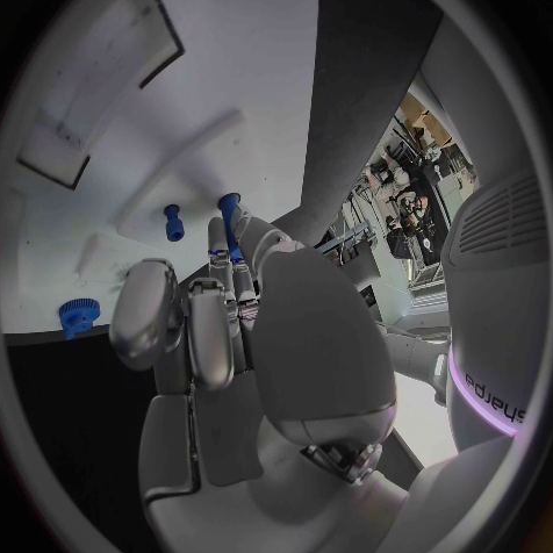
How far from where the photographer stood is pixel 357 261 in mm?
1385

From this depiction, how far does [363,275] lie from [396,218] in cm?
184.8

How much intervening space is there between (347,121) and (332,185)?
0.389 feet

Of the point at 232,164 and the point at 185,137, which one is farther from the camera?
the point at 232,164

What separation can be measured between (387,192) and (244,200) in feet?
9.993

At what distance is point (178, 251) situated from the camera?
0.159 metres

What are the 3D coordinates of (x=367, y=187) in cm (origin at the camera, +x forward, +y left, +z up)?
(244.1, -170.6, 132.4)

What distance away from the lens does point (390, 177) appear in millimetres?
2029

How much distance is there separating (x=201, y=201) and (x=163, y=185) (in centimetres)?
3.7

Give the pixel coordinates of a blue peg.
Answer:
(229, 215)

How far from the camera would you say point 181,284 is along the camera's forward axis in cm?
26.0

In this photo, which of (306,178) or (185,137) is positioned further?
(306,178)

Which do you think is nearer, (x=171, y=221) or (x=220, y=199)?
(x=171, y=221)

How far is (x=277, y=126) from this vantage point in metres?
0.093

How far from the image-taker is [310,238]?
49.8 cm

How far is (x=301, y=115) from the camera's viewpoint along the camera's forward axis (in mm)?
93

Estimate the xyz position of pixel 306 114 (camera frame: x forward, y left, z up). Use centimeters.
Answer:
(9.4, -2.3, 10.0)

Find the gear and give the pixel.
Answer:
(76, 316)

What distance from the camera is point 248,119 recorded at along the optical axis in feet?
0.256
